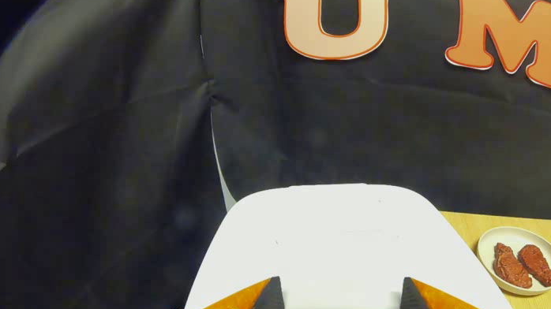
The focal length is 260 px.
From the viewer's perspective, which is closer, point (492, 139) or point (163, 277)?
point (492, 139)

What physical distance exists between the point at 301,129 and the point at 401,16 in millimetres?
422

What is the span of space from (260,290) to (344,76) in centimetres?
55.9

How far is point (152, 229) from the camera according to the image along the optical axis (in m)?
0.624

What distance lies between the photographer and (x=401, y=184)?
0.584m

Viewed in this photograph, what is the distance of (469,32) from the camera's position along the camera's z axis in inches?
14.54

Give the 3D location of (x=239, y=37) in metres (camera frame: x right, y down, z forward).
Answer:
(-0.131, -0.402, 0.691)

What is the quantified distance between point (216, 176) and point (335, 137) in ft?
1.457

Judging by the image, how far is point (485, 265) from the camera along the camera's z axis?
0.297 meters

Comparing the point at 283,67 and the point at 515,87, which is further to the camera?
the point at 283,67

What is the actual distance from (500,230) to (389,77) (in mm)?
468

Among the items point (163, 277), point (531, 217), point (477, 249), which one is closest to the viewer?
point (477, 249)

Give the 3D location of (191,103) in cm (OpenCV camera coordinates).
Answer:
(-26.8, -18.3, 74.9)

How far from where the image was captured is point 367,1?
46.9 cm

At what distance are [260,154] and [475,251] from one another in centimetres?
67.4

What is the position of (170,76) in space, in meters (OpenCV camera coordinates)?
(-0.319, -0.263, 0.665)

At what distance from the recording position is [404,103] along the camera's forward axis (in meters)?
0.513

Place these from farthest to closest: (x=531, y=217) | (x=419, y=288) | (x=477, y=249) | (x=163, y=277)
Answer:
(x=163, y=277) → (x=531, y=217) → (x=477, y=249) → (x=419, y=288)

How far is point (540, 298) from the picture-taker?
0.173m

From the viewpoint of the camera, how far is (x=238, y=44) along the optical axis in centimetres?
70.2

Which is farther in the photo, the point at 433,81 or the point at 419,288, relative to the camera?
the point at 433,81

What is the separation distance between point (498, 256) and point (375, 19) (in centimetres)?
64.6

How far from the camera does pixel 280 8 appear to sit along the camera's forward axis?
611 millimetres
